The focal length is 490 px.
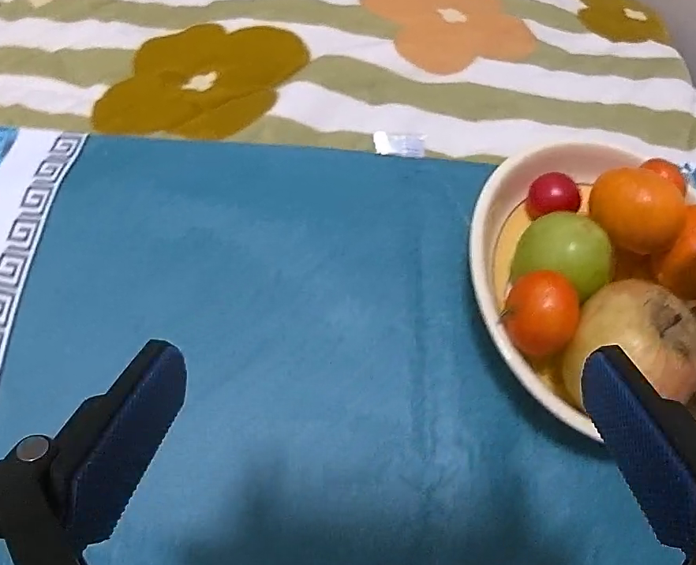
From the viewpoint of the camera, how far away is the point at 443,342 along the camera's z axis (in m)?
0.25

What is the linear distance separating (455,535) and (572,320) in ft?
0.37

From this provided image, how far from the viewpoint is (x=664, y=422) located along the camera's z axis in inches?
3.02

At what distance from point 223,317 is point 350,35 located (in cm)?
54.9

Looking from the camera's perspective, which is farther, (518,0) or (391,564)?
(518,0)

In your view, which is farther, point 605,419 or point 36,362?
point 36,362

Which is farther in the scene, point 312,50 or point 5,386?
point 312,50

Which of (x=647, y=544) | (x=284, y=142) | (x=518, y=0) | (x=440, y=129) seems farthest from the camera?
(x=518, y=0)

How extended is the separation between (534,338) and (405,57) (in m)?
0.55

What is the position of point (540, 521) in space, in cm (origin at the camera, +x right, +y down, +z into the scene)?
(9.1, 12.2, 20.6)

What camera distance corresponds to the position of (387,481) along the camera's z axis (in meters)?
0.21

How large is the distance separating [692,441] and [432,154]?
52.9 centimetres

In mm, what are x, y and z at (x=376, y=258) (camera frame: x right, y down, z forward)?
(16, -13, 271)

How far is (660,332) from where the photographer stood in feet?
0.59

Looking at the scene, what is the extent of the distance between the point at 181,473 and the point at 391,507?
3.85 inches

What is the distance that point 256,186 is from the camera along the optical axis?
289 mm

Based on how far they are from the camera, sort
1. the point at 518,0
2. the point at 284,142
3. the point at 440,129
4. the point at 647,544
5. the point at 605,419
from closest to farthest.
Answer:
the point at 605,419 < the point at 647,544 < the point at 284,142 < the point at 440,129 < the point at 518,0

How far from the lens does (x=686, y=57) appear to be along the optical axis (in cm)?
85.3

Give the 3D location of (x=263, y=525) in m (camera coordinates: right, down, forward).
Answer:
(-0.040, 0.112, 0.201)

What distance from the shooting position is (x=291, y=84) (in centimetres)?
58.0

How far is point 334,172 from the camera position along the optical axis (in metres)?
0.30

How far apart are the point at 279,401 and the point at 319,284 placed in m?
0.07

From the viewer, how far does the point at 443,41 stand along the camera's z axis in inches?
25.95
